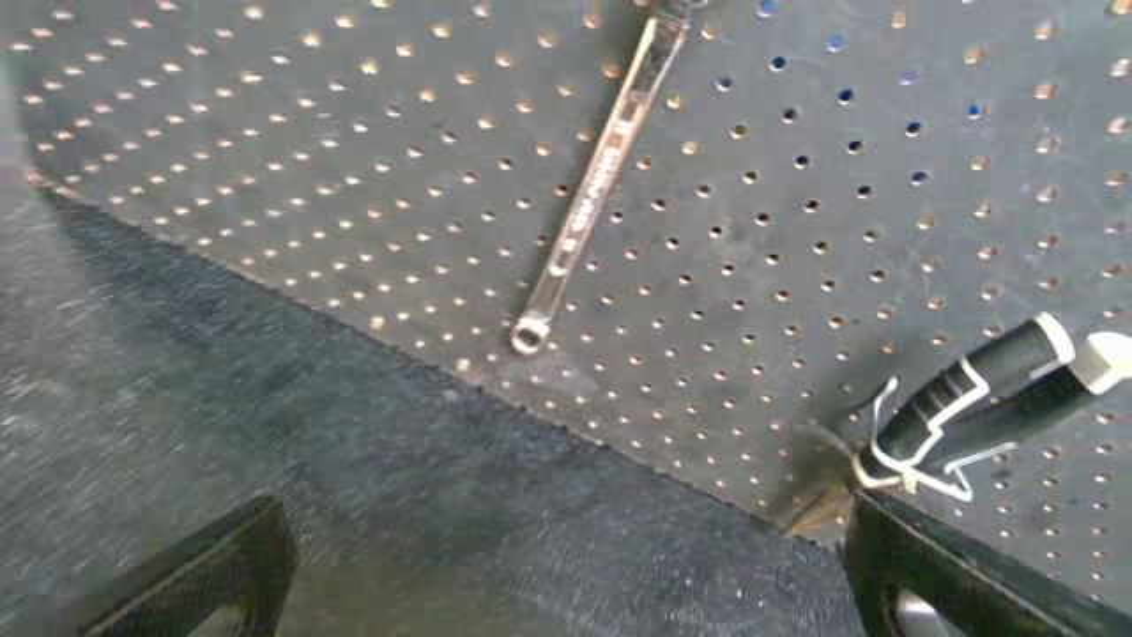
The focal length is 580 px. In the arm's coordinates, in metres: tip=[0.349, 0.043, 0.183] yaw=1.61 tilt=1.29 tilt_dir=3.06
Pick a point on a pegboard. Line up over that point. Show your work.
Pegboard: pixel (867, 206)
Spot straight below the gripper: below the image
Offset right in the image ~ 0.112 m
Offset up in the image ~ 0.145 m
Image right, in the arm's axes = (cos(yaw), sin(yaw)) = (cos(1.61), sin(1.61)) = (-0.039, 0.999)
Image up, in the arm's axes = (-sin(yaw), cos(yaw)) = (-0.999, -0.039)
Move = offset right * image right + offset up * image up = 0.112 * (-0.039, 0.999) + 0.145 * (-0.999, -0.039) = (-0.149, 0.106) m
New position = tip + move = (0.349, 0.043) + (-0.149, 0.106) = (0.200, 0.149) m
Length of the move = sqrt((-0.149)**2 + 0.106**2) = 0.183 m
Lined up already (within 0.02 m)? 0.183 >= 0.02, so no
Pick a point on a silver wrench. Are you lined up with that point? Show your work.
Silver wrench: pixel (665, 27)
Spot straight below the gripper: below the image
Offset right in the image ~ 0.018 m
Offset up in the image ~ 0.166 m
Image right, in the arm's axes = (cos(yaw), sin(yaw)) = (cos(1.61), sin(1.61)) = (-0.039, 0.999)
Image up, in the arm's axes = (-sin(yaw), cos(yaw)) = (-0.999, -0.039)
Move = offset right * image right + offset up * image up = 0.018 * (-0.039, 0.999) + 0.166 * (-0.999, -0.039) = (-0.167, 0.012) m
New position = tip + move = (0.349, 0.043) + (-0.167, 0.012) = (0.182, 0.055) m
Length of the move = sqrt((-0.167)**2 + 0.012**2) = 0.167 m
Lined up (within 0.02 m)? 0.167 >= 0.02, so no
